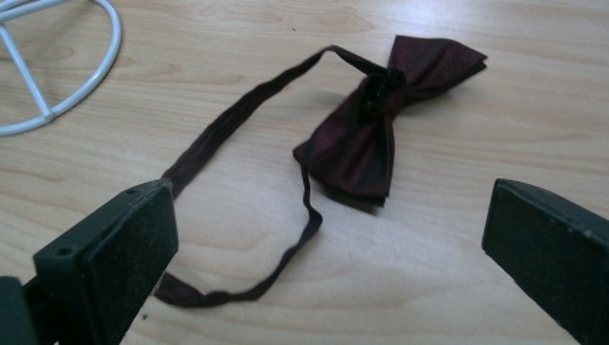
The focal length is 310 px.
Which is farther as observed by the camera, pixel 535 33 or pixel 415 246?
pixel 535 33

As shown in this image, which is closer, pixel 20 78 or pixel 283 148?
pixel 283 148

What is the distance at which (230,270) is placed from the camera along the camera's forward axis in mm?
163

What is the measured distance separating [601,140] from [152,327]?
26.2cm

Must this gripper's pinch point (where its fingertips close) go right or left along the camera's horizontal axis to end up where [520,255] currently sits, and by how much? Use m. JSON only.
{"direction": "right", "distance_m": 0.045}

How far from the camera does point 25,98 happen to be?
0.217m

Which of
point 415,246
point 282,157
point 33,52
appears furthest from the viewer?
point 33,52

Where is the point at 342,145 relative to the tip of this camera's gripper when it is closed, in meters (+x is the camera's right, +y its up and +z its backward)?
(0.012, 0.021, -0.057)

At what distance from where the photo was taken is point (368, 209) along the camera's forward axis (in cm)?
17.0

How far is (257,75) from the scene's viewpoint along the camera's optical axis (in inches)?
8.32

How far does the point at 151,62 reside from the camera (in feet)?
0.732

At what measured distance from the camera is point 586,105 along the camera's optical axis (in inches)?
7.23

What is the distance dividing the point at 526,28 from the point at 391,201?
158 mm

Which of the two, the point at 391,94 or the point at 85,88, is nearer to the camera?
the point at 391,94

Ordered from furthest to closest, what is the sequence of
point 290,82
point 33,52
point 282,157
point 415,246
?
point 33,52, point 290,82, point 282,157, point 415,246

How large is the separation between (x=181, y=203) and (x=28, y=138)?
120 mm

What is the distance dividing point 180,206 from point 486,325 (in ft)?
0.551

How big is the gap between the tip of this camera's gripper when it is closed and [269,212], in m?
0.069

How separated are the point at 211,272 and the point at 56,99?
16.8 cm

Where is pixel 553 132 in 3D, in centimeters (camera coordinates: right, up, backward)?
(14.4, 2.3, -17.9)

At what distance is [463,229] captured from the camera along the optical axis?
0.531 feet

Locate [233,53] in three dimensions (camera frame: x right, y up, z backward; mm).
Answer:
(-50, 84, -220)

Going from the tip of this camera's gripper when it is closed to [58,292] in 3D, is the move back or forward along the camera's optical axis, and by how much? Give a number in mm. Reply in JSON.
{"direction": "back", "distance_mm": 58}

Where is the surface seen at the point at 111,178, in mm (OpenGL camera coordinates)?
(-117, -4, -189)

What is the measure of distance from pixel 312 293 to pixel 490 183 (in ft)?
0.371

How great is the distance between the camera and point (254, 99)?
20.4cm

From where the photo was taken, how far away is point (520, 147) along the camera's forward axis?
17.7cm
